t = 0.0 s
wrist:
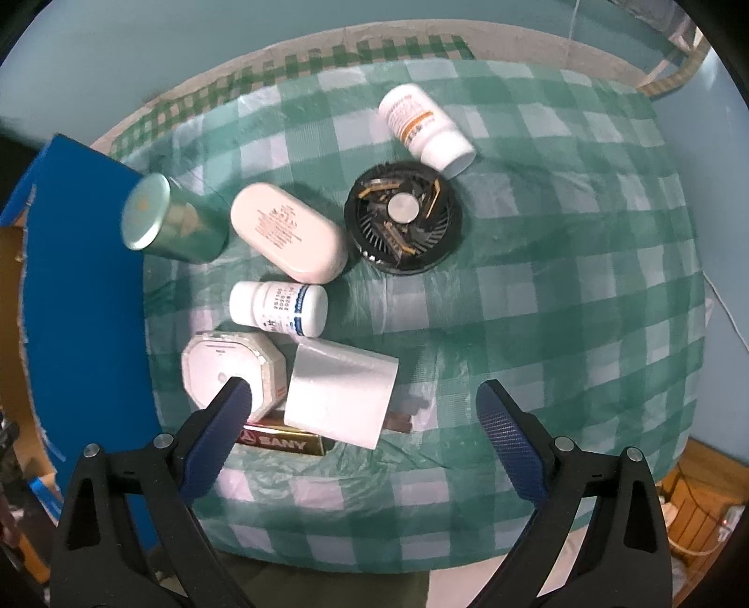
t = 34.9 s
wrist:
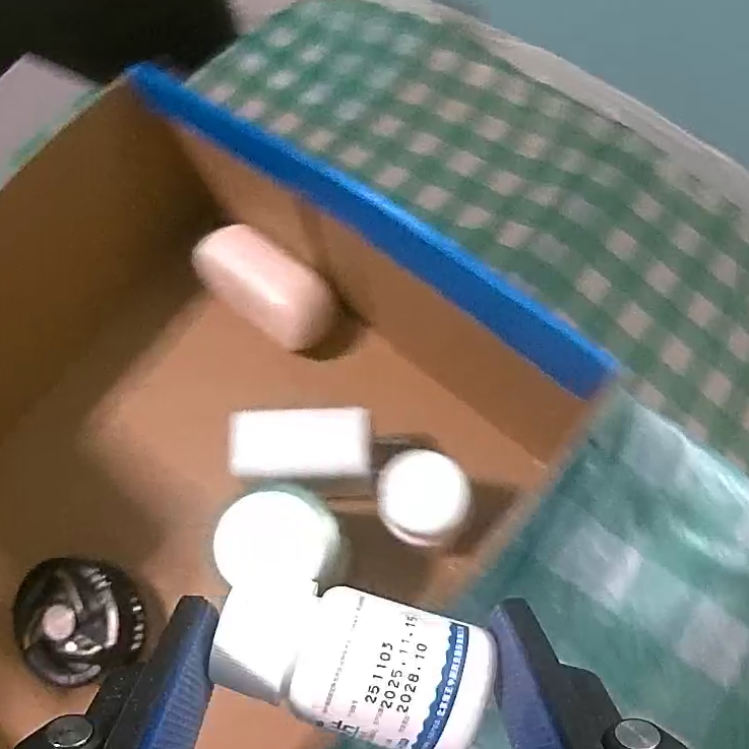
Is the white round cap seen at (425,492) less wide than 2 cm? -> No
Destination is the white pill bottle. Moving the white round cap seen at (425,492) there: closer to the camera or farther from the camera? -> closer
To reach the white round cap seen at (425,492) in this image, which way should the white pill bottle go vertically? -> up
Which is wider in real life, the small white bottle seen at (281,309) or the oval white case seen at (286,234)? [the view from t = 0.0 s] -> oval white case
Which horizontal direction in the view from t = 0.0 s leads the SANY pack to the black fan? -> right
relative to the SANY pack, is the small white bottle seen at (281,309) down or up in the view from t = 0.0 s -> up
